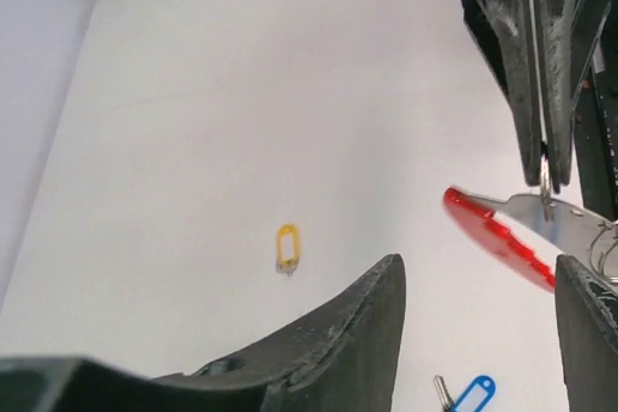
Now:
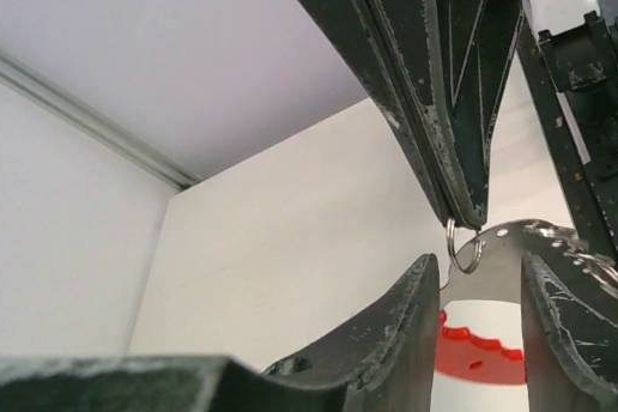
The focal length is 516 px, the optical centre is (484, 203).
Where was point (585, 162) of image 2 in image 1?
[597, 70]
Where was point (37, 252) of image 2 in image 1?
out of view
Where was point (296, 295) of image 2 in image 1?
[254, 146]
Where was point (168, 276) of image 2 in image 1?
[95, 93]
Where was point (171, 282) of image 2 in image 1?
[100, 101]
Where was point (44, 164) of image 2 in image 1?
out of view
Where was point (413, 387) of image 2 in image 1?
on the gripper
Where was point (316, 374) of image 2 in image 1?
on the gripper
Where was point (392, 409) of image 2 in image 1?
on the gripper
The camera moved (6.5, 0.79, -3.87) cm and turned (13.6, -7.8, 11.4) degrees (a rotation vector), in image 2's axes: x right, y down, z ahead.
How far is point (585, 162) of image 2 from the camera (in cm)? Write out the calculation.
Same point in image 1: (597, 70)
Lens distortion: small
Without the rotation = (597, 70) rotated by (-13.6, 7.8, -11.4) degrees = (651, 166)
Shift in x = 651 - 585 = 66 px
Pixels from centre = 651 - 484 = 167 px
Depth = (focal length × move right - pixels from centre × move ahead) / shift = (516 × 6.5 - 167 × (-3.87)) / 66 = (3354 - (-646.29)) / 66 = 4000.29 / 66 = 60.6 cm
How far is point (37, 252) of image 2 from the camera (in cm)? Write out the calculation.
Same point in image 1: out of view, so can't triangulate
Depth ≈ 72.6 cm
